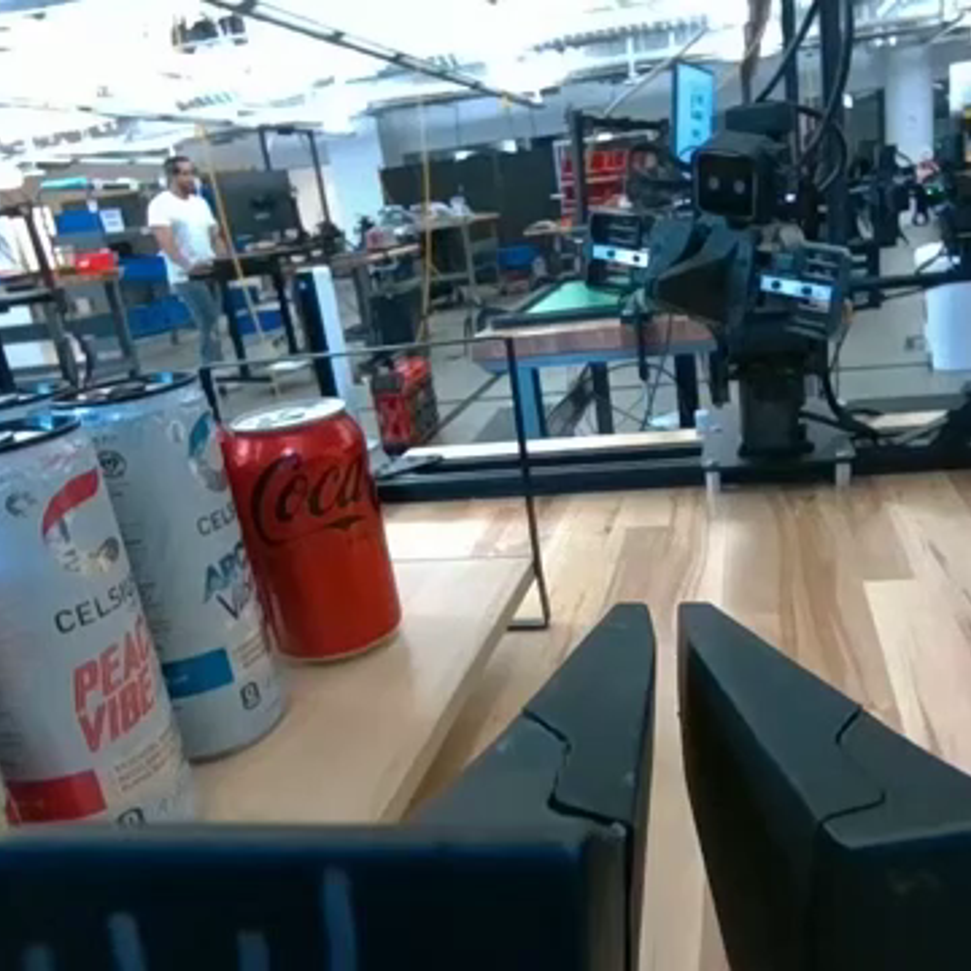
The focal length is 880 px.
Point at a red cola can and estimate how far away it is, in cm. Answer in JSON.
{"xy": [303, 489], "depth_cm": 40.6}
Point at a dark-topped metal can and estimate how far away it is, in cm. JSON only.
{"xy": [146, 419], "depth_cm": 32.0}
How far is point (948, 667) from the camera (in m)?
0.447
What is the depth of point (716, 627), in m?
0.097
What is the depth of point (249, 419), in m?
0.420
